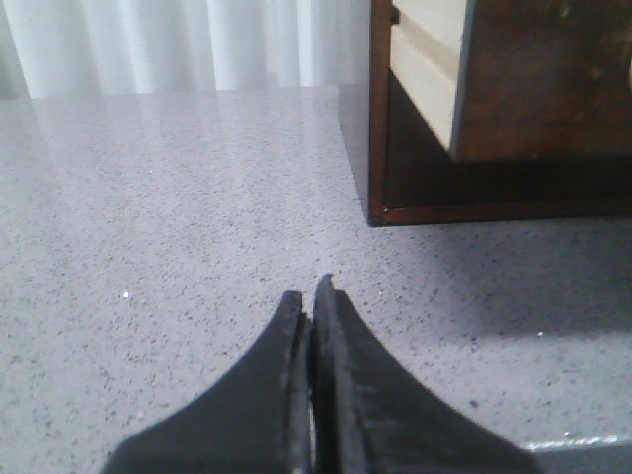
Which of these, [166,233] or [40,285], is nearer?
[40,285]

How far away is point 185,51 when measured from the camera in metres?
0.716

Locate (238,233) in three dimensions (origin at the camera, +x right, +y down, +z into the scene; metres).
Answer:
(-0.058, 0.014, 0.355)

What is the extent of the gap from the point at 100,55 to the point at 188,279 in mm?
544

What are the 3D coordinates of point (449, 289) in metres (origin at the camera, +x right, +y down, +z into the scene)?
(0.079, 0.044, 0.287)

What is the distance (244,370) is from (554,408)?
0.616 feet

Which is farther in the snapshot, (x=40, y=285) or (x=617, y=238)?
(x=617, y=238)

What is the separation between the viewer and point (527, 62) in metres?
0.161

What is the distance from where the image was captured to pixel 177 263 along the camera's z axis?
1.065ft

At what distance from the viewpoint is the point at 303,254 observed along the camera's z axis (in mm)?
326

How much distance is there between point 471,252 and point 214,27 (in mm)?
541

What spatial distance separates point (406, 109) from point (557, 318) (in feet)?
0.504

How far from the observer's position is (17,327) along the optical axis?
273 millimetres

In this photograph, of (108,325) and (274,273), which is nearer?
(108,325)

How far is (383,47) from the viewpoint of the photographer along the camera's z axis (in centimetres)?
30.0

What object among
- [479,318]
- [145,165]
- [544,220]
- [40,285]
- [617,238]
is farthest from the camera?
[145,165]

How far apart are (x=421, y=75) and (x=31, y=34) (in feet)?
2.230

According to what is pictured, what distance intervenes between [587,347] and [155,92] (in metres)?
0.678

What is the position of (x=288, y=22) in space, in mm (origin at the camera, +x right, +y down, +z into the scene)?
(-40, -278, 702)

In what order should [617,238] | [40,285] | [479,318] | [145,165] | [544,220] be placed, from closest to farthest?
[479,318] < [40,285] < [617,238] < [544,220] < [145,165]

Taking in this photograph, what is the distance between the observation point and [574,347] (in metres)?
0.244

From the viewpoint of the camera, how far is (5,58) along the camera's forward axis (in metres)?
0.709

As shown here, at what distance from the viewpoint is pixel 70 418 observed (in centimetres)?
21.8
